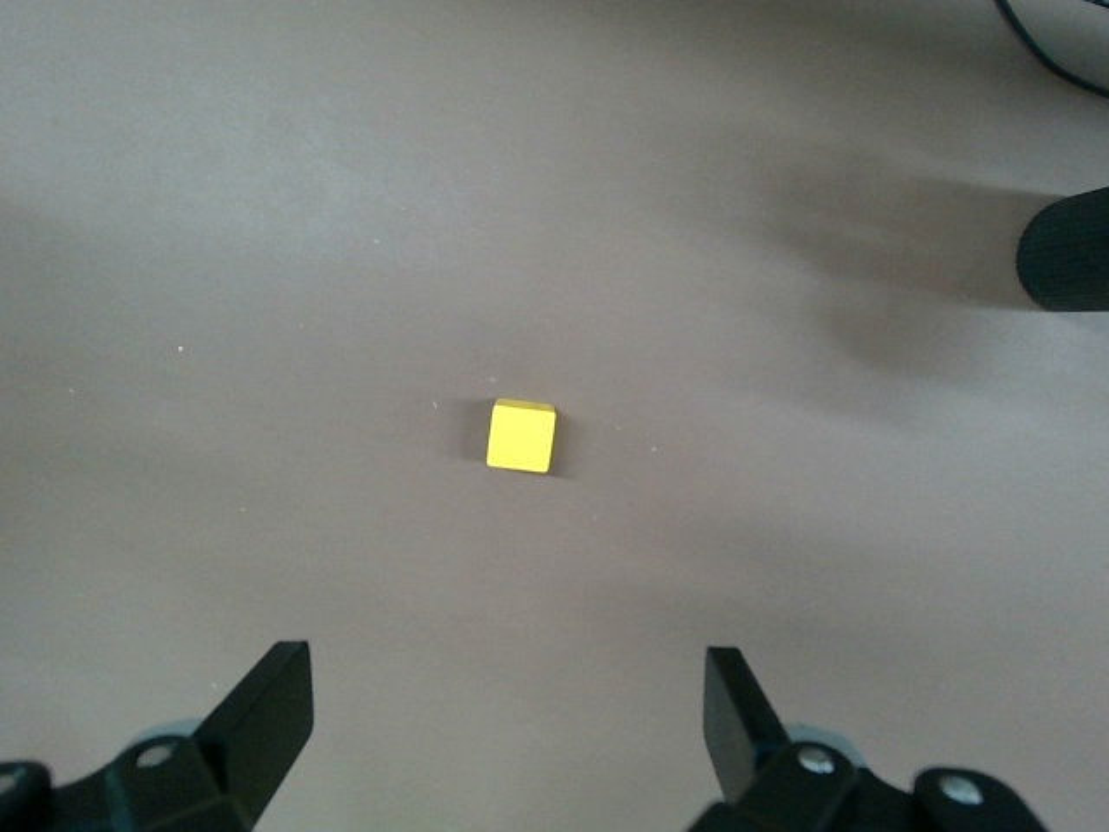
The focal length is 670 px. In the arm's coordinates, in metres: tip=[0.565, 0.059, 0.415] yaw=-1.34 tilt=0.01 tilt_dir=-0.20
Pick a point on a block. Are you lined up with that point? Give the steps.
Block: pixel (522, 437)
Spot straight below the gripper: (539, 442)
Offset right in the image ≈ -0.013 m
Offset up in the image ≈ 0.004 m
Image right, in the arm's axes = (cos(yaw), sin(yaw)) = (cos(-1.34), sin(-1.34)) = (0.229, -0.973)
Image up, in the arm's axes = (-sin(yaw), cos(yaw)) = (0.973, 0.229)
Move = offset right × image right + offset up × image up = -0.013 × (0.229, -0.973) + 0.004 × (0.973, 0.229) = (0.001, 0.014) m
Goal = tip + move = (0.565, 0.059) + (0.001, 0.014) = (0.566, 0.073) m
Distance to move = √(0.001² + 0.014²) = 0.014 m
Lined up (within 0.02 m)? 0.014 < 0.02, so yes
